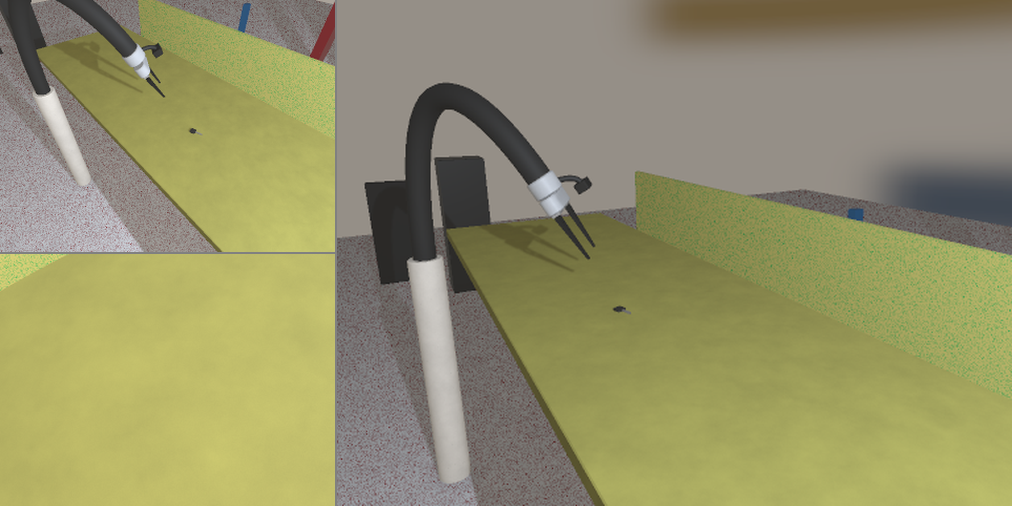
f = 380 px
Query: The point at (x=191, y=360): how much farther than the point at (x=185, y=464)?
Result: roughly 4.0 centimetres
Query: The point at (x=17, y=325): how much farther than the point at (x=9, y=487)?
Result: roughly 8.3 centimetres
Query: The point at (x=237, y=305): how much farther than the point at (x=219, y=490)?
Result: roughly 7.4 centimetres
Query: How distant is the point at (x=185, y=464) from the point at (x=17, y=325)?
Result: roughly 20.5 centimetres
